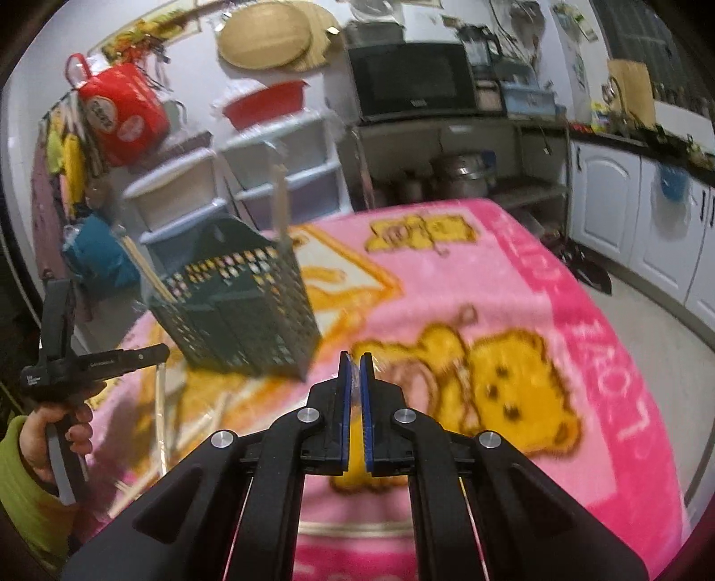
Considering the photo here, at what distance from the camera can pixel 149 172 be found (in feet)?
2.05

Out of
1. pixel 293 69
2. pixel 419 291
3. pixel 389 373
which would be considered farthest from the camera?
pixel 293 69

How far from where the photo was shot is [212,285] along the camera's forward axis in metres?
0.28

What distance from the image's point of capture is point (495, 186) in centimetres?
118.4

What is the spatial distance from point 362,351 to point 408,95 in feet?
2.57

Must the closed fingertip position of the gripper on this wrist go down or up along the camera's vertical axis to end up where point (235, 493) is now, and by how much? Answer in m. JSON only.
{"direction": "down", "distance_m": 0.018}

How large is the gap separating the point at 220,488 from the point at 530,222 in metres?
1.39

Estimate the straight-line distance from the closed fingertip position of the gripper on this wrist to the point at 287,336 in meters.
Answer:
0.12

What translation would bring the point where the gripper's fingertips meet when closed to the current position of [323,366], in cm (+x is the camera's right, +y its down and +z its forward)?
(-3.4, 3.9, 14.9)

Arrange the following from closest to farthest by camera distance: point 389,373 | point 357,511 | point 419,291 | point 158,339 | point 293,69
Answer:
point 357,511
point 389,373
point 419,291
point 158,339
point 293,69

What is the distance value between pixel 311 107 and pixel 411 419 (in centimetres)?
119.5

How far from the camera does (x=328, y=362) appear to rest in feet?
0.92

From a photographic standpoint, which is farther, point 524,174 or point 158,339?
point 524,174

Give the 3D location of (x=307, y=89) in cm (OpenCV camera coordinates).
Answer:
(-19.4, -83.8, 88.7)

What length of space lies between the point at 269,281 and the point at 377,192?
94.0 cm

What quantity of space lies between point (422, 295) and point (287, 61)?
1075 mm

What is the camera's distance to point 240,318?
23.1 cm

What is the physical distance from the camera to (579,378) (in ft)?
0.59

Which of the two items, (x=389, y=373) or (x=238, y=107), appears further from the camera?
(x=238, y=107)

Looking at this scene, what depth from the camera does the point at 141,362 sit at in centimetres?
21.3

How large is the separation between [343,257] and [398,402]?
0.41 meters

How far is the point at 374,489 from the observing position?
6.33 inches

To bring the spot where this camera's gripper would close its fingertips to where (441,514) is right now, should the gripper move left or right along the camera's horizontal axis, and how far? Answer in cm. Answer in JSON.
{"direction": "right", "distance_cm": 1.8}

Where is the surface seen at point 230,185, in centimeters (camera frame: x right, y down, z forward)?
(-38.9, -33.8, 74.9)

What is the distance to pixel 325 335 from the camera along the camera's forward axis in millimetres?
315

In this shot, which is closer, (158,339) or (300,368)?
(300,368)

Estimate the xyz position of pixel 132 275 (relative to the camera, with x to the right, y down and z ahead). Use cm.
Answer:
(-98.4, -8.3, 92.2)
